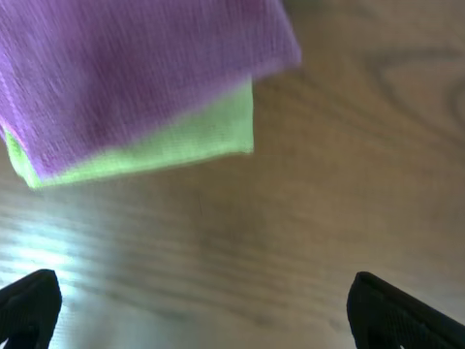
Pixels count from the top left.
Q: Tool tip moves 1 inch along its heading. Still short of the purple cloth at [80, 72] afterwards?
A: yes
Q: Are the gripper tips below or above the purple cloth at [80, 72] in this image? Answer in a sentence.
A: In the image, the gripper tips are below the purple cloth at [80, 72].
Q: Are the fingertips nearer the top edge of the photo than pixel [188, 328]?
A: Yes.
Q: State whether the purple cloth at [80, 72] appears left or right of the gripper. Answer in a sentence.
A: With respect to the fingers, the purple cloth at [80, 72] is located on the left.
